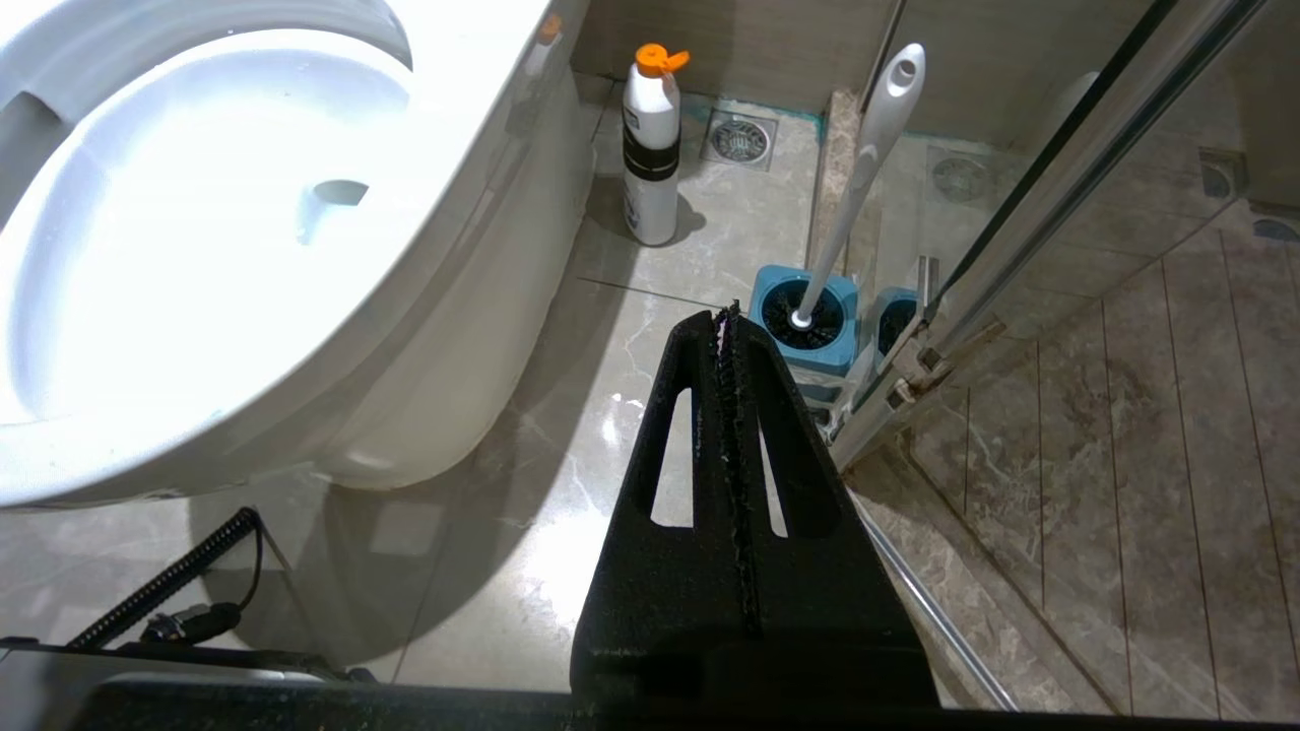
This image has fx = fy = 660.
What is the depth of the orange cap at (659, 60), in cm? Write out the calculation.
Physical size ≈ 5.1 cm
Opposite edges: (636, 60), (689, 60)
Size in the image = 689 - 636 = 53 px
Depth = focal length × physical size / size in the image = 660 × 5.1 / 53 = 63.5 cm
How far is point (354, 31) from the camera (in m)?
0.50
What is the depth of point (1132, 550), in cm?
61.4
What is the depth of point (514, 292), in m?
0.66
